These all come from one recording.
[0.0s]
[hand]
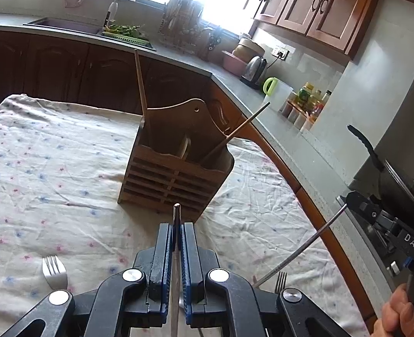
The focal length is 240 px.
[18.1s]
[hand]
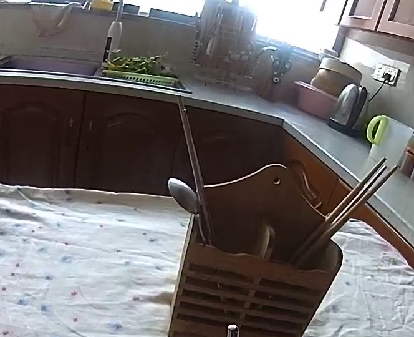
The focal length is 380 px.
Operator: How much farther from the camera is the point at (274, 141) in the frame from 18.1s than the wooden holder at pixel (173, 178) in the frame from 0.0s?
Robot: 1107 mm
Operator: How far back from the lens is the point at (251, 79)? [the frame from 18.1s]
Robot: 1759 mm
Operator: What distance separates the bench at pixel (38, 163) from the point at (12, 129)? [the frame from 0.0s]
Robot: 126 mm
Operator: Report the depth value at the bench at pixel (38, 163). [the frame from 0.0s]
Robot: 335 mm
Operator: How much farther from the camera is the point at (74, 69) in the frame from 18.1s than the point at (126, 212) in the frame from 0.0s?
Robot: 1195 mm
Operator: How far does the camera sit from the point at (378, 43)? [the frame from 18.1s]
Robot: 1746 mm
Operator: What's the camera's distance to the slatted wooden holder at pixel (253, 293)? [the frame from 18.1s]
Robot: 350 mm
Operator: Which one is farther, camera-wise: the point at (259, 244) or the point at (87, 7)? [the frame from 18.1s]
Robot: The point at (87, 7)
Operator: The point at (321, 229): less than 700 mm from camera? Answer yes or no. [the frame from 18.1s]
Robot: Yes
